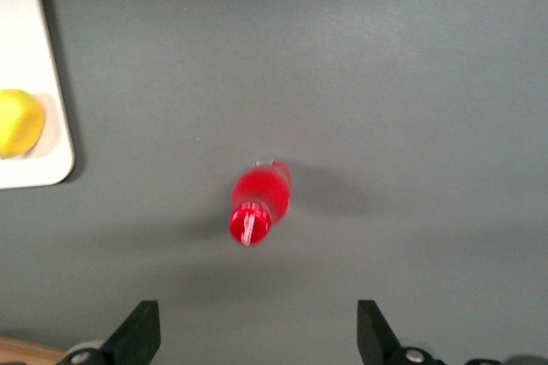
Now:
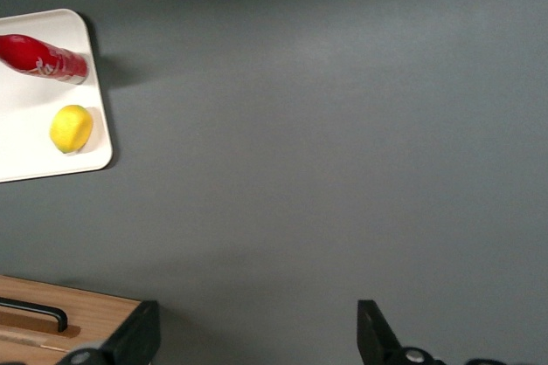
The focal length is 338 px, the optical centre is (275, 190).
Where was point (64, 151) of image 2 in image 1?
[2, 156]
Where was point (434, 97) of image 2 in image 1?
out of view
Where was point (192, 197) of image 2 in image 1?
[188, 227]
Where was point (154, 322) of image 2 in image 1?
on the gripper
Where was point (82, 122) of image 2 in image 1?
[27, 116]
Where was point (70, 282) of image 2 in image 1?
[18, 333]
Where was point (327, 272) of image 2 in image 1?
hidden
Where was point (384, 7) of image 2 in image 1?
out of view
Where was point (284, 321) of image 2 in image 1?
out of view
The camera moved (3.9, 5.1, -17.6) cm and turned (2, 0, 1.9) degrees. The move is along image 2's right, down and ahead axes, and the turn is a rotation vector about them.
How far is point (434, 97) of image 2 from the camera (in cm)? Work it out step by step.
In image 1: out of view, so can't triangulate
Depth by eye ≈ 54.7 cm
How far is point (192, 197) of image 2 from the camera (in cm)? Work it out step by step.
In image 1: (188, 227)
Lens distortion: small
Corrected for the turn = (188, 227) rotated by (-2, 0, -1.9) degrees = (189, 242)
Shift in y = 242 - 197 = 45 px
Pixels from centre = 242 - 190 = 52 px
Depth = (focal length · move down - pixels from centre · move ahead) / shift = (338 · 5.1 - 52 · (-17.6)) / 45 = (1723.8 - (-915.2)) / 45 = 2639 / 45 = 58.6 cm
